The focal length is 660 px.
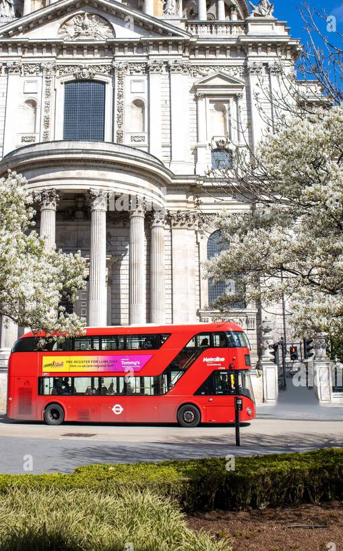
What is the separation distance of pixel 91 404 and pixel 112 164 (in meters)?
15.2

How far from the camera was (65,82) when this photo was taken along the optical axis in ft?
150

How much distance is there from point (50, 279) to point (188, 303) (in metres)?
29.5

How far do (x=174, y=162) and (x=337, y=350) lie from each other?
15.9 metres

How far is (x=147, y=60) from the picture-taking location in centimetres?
4587

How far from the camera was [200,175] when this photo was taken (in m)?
43.9

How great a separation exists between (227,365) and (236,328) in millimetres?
1604

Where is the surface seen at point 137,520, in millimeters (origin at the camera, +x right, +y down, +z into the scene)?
(-477, 3321, 9161)

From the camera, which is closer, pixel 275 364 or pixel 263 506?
pixel 263 506

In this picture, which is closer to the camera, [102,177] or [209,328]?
[209,328]

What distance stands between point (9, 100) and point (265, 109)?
18.1 m

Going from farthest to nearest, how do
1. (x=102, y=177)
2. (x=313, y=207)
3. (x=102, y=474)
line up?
(x=102, y=177) > (x=313, y=207) > (x=102, y=474)

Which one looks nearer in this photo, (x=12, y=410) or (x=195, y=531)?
(x=195, y=531)

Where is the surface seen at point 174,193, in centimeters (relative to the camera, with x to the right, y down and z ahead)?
(22, -544, 4330)

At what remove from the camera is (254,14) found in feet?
160

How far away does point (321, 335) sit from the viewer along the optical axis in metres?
15.9

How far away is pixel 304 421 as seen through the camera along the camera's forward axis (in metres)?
30.2

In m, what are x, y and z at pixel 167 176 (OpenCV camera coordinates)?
(-0.26, -6.24, 41.15)

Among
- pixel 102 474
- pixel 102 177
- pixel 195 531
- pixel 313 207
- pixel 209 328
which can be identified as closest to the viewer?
pixel 195 531

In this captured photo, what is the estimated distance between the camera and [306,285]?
45.3 feet

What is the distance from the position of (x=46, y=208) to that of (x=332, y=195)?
2495cm

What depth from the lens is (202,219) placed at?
4407 centimetres

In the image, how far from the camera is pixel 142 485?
11011 mm
